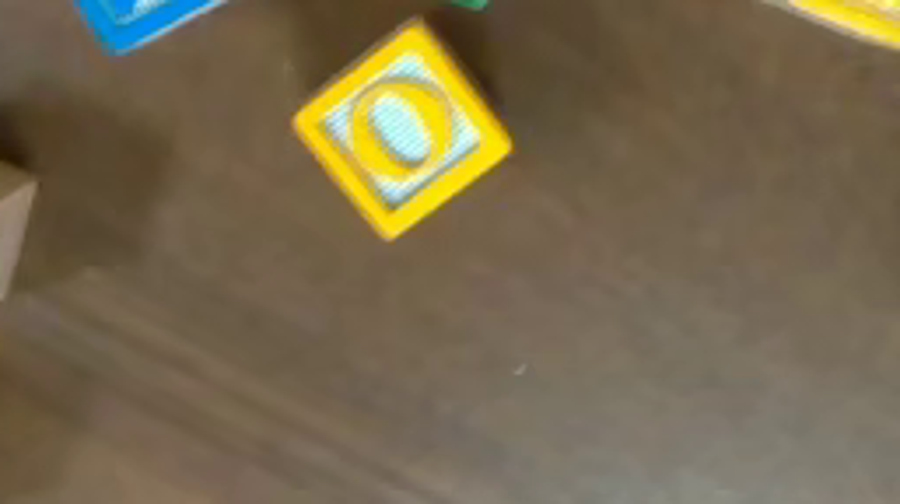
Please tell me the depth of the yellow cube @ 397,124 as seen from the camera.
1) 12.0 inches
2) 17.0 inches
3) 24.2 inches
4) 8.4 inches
4
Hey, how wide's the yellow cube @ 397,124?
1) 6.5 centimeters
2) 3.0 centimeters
2
